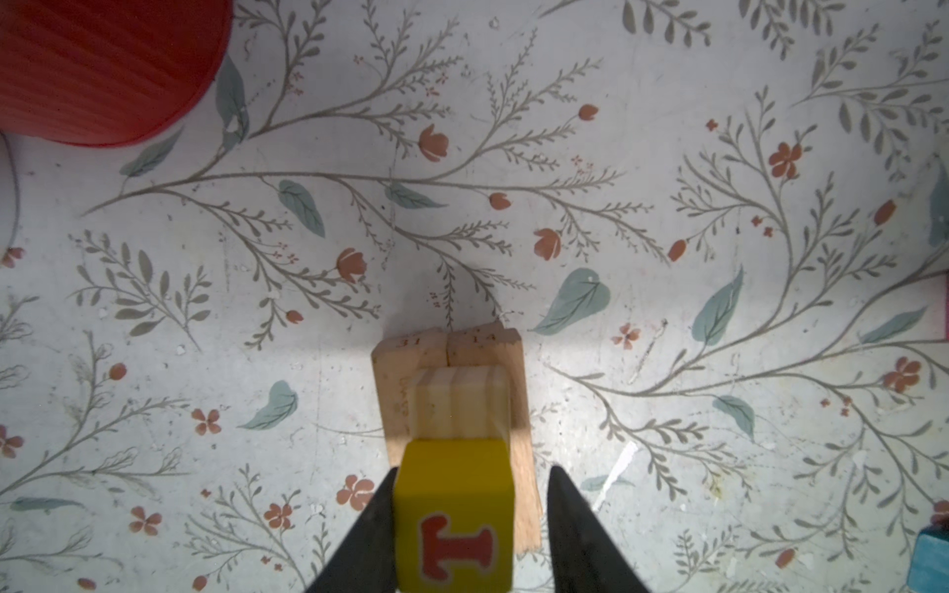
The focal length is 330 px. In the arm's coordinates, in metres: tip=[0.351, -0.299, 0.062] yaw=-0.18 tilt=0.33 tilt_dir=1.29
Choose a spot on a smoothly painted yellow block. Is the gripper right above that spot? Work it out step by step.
Smoothly painted yellow block: pixel (452, 495)
Where the gripper would land: (472, 489)
Offset right in the image ≈ -0.005 m
Offset up in the image ≈ 0.009 m
Image right, in the arm's axes = (cos(yaw), sin(yaw)) = (cos(-0.18), sin(-0.18)) = (0.984, -0.179)
Image up, in the arm's axes = (-sin(yaw), cos(yaw)) = (0.179, 0.984)
Move = offset right · image right + offset up · image up = -0.005 · (0.984, -0.179) + 0.009 · (0.179, 0.984) = (-0.003, 0.010) m
Goal = tip + move = (0.351, -0.299) + (-0.003, 0.010) = (0.348, -0.289) m
Distance to move = √((-0.003)² + 0.010²) = 0.010 m
Lined up (within 0.02 m)? 0.010 < 0.02, so yes
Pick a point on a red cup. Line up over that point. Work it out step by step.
Red cup: pixel (107, 66)
Where the gripper would land: (472, 489)
Offset right in the image ≈ -0.101 m
Offset up in the image ≈ 0.110 m
Image right, in the arm's axes = (cos(yaw), sin(yaw)) = (cos(-0.18), sin(-0.18)) = (0.984, -0.179)
Image up, in the arm's axes = (-sin(yaw), cos(yaw)) = (0.179, 0.984)
Move = offset right · image right + offset up · image up = -0.101 · (0.984, -0.179) + 0.110 · (0.179, 0.984) = (-0.080, 0.126) m
Goal = tip + move = (0.351, -0.299) + (-0.080, 0.126) = (0.271, -0.173) m
Distance to move = √((-0.080)² + 0.126²) = 0.149 m
Already lined up (within 0.02 m)? 0.149 ≥ 0.02, so no
